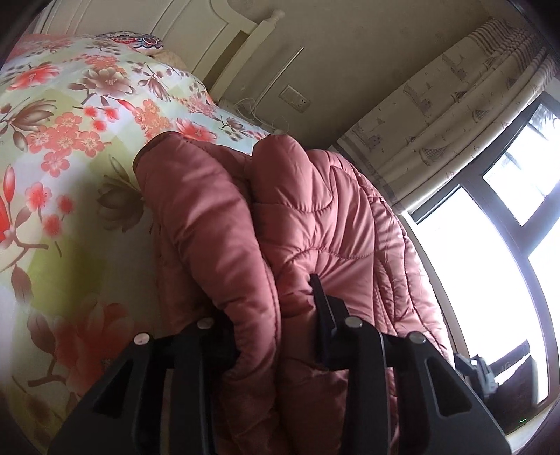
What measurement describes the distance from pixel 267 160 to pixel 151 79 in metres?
0.29

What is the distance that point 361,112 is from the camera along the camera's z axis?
112.8 centimetres

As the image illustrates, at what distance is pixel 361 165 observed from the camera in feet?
3.29

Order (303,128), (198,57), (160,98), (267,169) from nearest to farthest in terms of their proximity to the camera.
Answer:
(267,169), (160,98), (198,57), (303,128)

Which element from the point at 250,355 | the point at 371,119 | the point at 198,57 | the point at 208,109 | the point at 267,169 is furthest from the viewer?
the point at 371,119

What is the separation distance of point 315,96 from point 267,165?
1.19 meters

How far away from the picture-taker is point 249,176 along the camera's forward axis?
0.371 feet

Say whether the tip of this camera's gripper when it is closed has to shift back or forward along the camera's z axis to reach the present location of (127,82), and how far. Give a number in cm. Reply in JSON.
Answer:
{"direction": "forward", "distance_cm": 4.7}

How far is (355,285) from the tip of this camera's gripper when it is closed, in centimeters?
5.0

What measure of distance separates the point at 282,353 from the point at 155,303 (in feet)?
0.33

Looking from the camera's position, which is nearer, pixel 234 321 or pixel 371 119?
pixel 234 321

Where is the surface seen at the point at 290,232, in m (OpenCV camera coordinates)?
(0.005, 0.001, 0.100)

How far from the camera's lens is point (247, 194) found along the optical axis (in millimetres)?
107

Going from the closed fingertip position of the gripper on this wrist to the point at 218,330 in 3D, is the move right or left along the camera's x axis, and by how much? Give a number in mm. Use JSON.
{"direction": "left", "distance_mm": 23}

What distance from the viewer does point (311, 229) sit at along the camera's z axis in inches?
4.41

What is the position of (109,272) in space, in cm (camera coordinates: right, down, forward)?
(-11.8, 2.9, 11.3)

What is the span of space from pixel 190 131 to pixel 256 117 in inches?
34.84

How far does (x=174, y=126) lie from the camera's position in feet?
0.84

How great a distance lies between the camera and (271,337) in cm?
7.6

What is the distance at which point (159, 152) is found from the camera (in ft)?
0.29

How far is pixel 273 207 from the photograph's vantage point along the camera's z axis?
4.08 inches

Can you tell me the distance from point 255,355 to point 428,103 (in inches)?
49.66

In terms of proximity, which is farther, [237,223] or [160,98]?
[160,98]

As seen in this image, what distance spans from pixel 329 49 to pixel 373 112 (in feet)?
1.37

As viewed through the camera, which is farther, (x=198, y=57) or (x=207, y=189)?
(x=198, y=57)

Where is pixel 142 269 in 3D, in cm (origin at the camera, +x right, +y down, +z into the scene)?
(-10.1, 2.9, 13.5)

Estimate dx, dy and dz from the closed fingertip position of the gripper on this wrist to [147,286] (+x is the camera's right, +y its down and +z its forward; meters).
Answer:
(-0.094, 0.006, 0.001)
